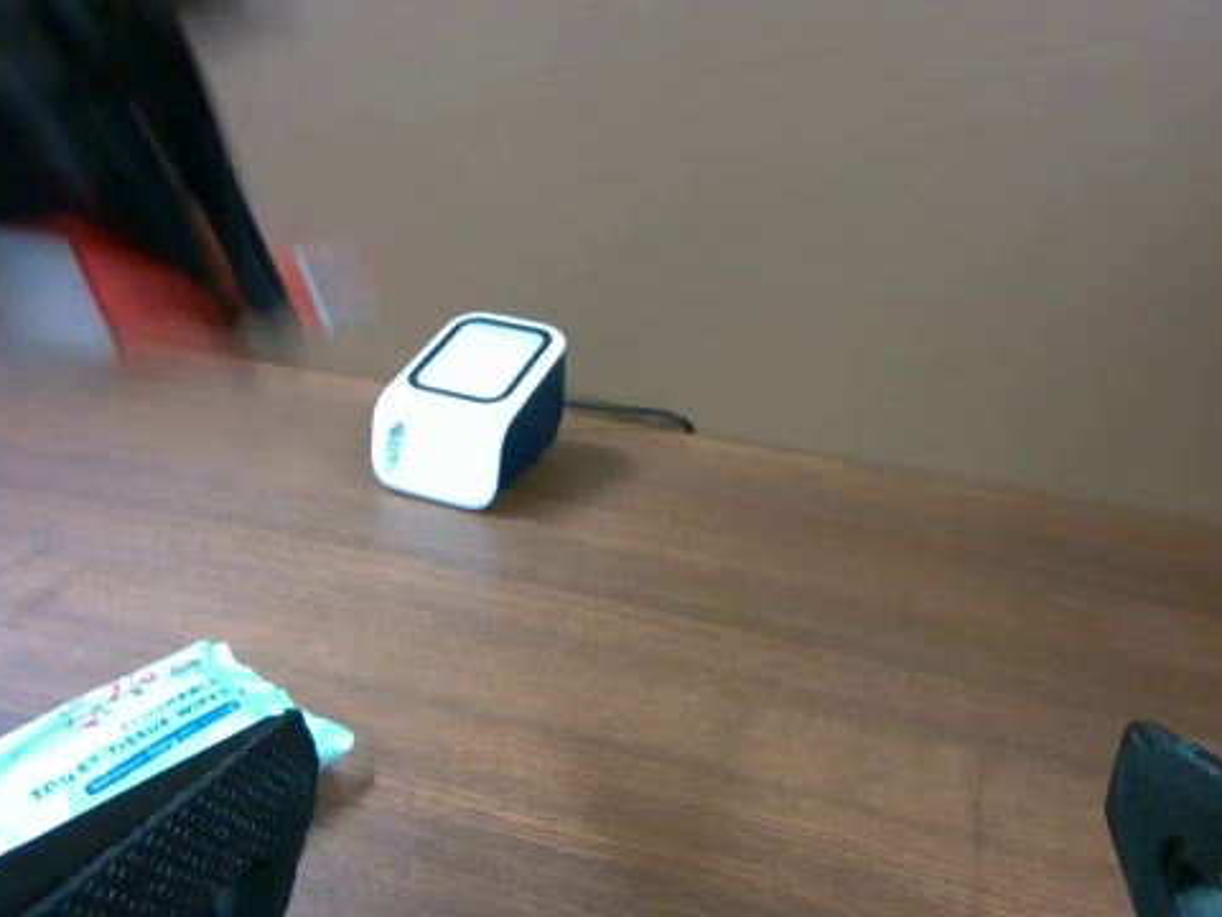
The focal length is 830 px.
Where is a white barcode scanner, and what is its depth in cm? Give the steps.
Position in the image: (469, 408)
Edge pixels: (396, 488), (554, 330)
Apparent span = sqrt((554 - 396)^2 + (488 - 330)^2) = 223 px
Physical span ≈ 14.4 cm
Distance = focal length * physical span / apparent span = 830 * 14.4 / 223 = 53.6 cm
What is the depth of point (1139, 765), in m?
0.089
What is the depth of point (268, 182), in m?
0.636
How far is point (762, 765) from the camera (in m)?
0.343
